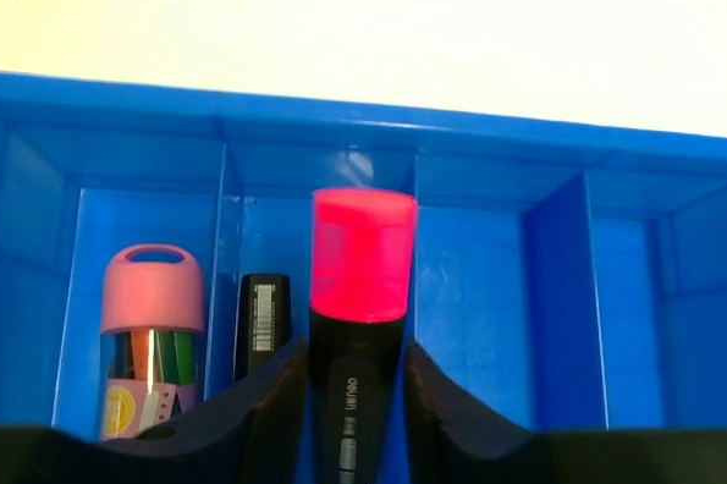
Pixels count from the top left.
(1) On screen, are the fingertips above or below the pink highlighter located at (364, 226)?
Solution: below
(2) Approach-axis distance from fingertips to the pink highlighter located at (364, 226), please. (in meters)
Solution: 0.007 m
